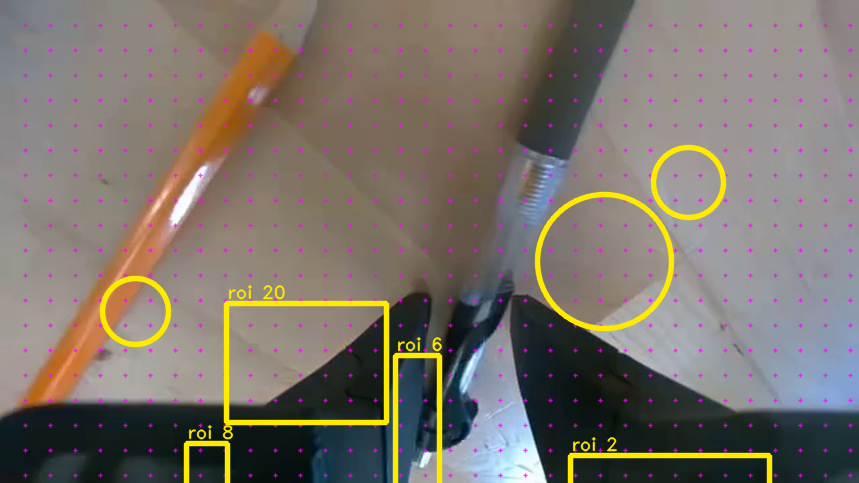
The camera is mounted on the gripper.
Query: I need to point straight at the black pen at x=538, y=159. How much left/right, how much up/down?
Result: Translate 1.0 cm to the right and 4.1 cm up.
